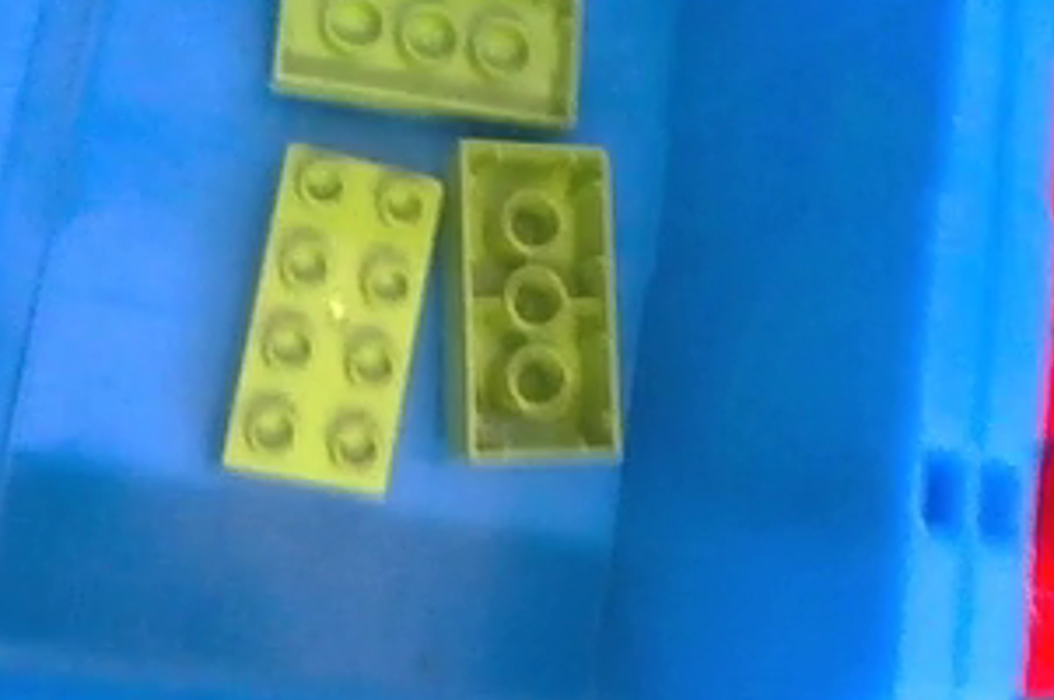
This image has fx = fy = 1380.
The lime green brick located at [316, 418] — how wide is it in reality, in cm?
3.1 cm or so.

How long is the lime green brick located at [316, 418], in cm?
6.3 cm or so.

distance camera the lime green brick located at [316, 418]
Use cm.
Looks like 26.2 cm.

